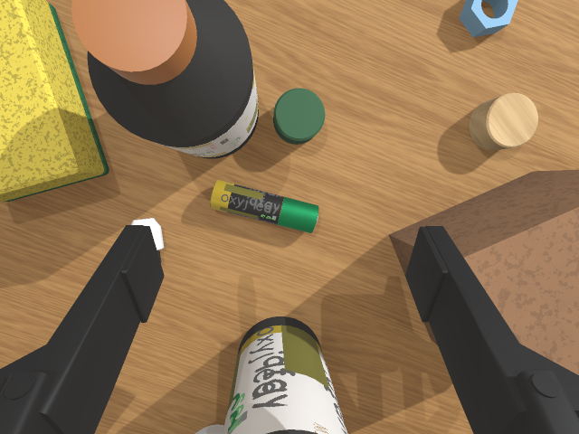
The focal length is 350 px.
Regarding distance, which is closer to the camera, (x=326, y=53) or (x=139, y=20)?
(x=139, y=20)

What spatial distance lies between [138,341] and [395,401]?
18.2 cm

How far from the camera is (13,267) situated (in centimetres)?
22.3

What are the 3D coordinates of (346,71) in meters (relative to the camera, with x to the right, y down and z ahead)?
(0.036, -0.092, 0.223)

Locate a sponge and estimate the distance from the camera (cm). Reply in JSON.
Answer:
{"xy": [42, 106], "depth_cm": 17.8}

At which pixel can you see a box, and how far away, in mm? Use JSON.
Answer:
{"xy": [521, 257], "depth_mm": 154}

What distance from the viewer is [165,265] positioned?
0.229 meters

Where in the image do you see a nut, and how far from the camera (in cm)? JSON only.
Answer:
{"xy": [481, 22], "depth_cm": 21.1}

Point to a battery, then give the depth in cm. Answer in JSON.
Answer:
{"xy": [264, 206], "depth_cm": 21.0}

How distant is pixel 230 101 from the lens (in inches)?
5.13

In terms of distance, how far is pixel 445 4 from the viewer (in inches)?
8.73

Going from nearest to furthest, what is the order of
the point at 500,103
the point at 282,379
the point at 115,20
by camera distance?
the point at 115,20
the point at 282,379
the point at 500,103

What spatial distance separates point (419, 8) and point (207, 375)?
276mm

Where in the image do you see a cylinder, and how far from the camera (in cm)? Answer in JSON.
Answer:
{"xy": [298, 116], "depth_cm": 20.1}

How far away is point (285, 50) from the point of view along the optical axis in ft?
0.719

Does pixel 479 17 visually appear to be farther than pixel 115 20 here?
Yes

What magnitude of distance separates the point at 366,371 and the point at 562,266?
5.52 inches

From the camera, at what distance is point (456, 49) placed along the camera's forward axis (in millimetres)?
225

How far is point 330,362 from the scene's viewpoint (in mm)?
242

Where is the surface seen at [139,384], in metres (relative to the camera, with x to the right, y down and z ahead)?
(-0.101, 0.113, 0.236)

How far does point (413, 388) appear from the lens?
0.248 meters

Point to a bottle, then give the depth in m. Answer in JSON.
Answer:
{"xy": [172, 70], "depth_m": 0.103}

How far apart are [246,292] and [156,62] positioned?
0.166m
